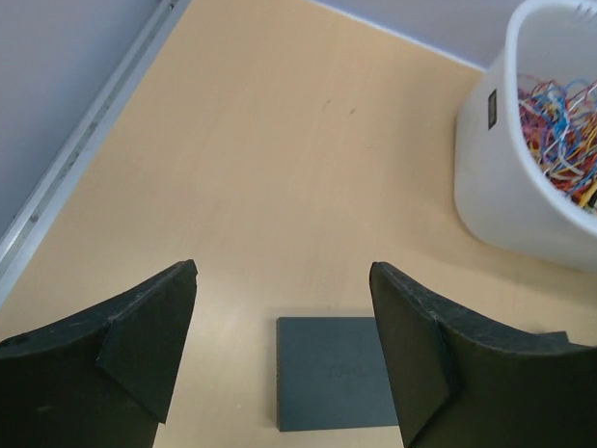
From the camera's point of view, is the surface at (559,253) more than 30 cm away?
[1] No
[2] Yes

[2]

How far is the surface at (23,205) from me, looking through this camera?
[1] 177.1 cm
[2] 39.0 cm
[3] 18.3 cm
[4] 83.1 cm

[2]

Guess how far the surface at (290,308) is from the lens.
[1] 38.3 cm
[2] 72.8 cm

[1]

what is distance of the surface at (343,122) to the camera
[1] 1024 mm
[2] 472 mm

[2]

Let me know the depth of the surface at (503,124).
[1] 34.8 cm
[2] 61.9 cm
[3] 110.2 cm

[1]

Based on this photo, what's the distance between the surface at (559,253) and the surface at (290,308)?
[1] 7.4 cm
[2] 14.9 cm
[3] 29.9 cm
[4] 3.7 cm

[3]

